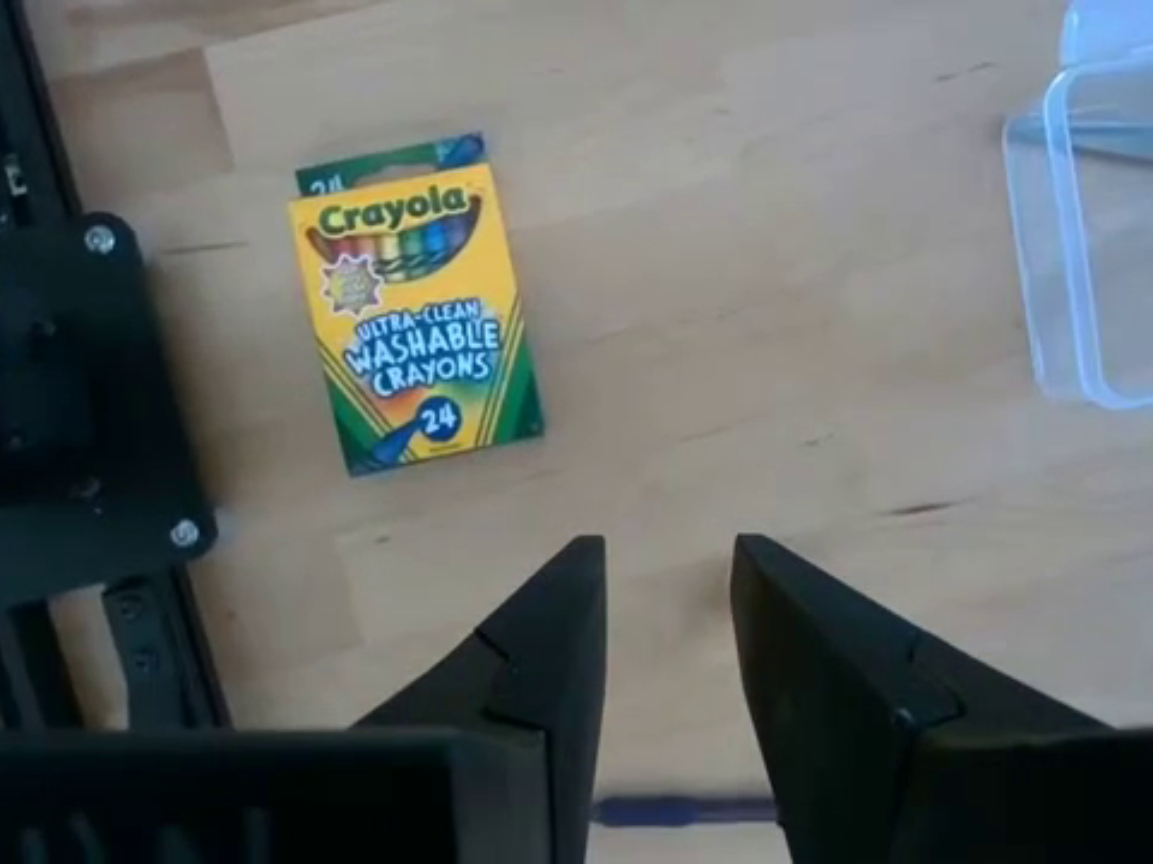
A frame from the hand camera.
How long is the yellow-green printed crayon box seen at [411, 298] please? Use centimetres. Roughly 12.1 cm at its longest.
